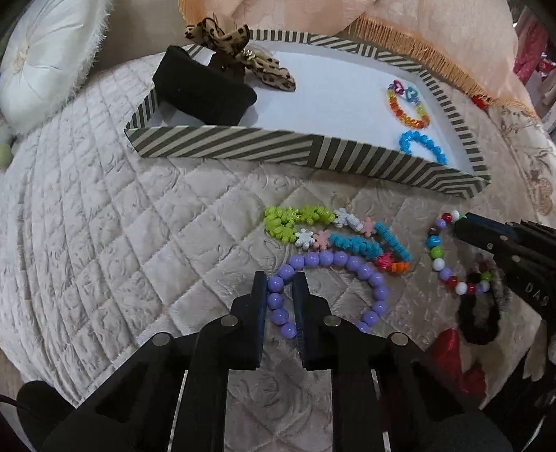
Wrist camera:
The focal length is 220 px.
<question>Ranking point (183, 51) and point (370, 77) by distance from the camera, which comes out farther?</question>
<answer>Point (370, 77)</answer>
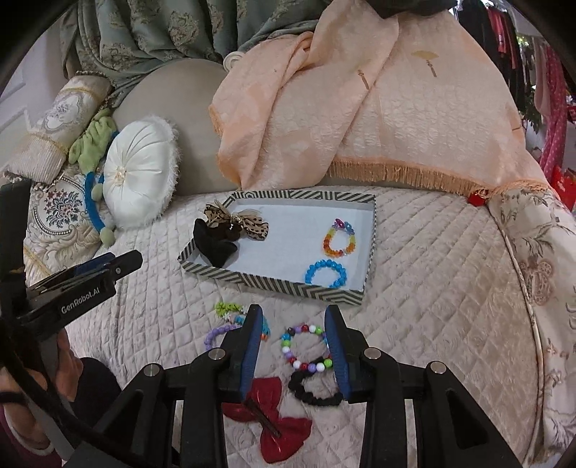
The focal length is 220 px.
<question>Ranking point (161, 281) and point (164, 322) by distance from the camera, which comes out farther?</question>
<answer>Point (161, 281)</answer>
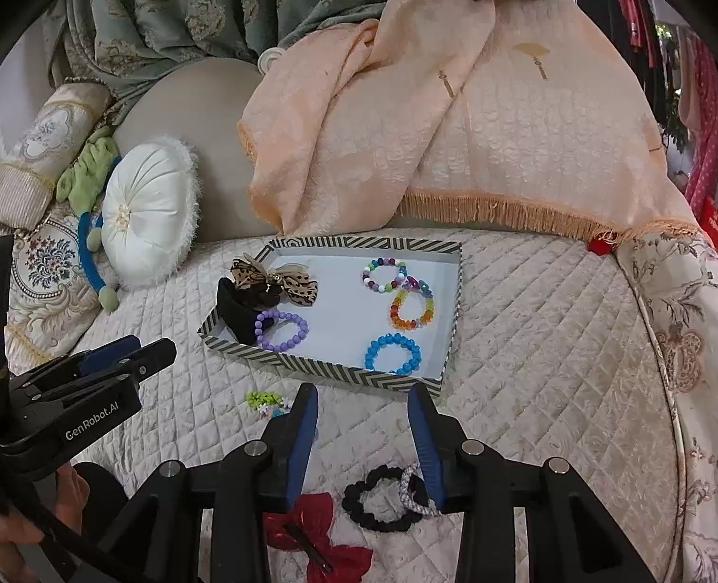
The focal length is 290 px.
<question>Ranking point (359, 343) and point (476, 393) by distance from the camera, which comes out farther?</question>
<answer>Point (359, 343)</answer>
